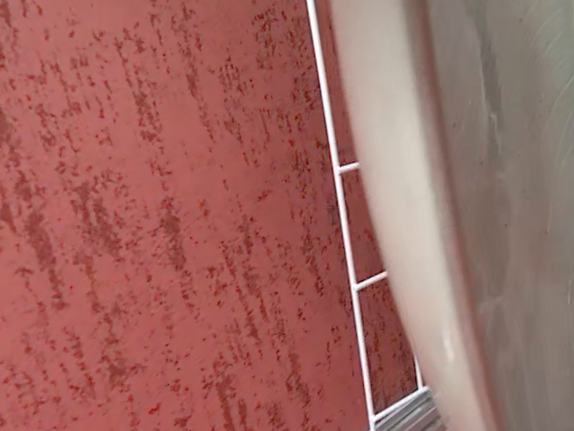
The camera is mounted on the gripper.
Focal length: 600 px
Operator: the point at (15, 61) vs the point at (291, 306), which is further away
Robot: point at (291, 306)
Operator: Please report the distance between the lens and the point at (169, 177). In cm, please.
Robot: 42.9
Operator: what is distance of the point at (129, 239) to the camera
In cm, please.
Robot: 41.5
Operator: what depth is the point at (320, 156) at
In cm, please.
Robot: 50.2
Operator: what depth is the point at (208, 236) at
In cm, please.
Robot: 44.7
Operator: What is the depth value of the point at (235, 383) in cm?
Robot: 46.7
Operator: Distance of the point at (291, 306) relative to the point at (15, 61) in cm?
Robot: 24.9
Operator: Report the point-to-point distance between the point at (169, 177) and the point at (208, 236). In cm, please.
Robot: 4.9
